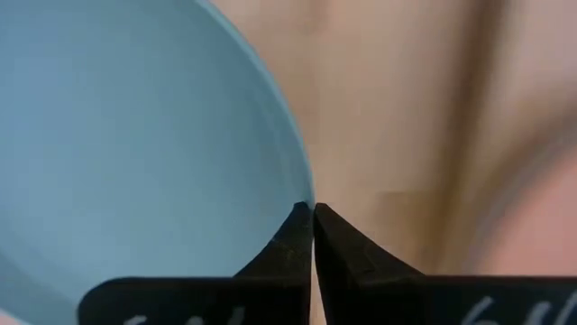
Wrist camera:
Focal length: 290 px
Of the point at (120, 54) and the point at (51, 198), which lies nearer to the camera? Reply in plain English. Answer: The point at (120, 54) is in front.
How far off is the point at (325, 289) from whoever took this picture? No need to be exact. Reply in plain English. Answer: Estimated at 3 in.
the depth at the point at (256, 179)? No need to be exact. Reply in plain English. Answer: 6 in or so.
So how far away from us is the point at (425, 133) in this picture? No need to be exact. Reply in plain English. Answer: It's roughly 7 in from the lens.
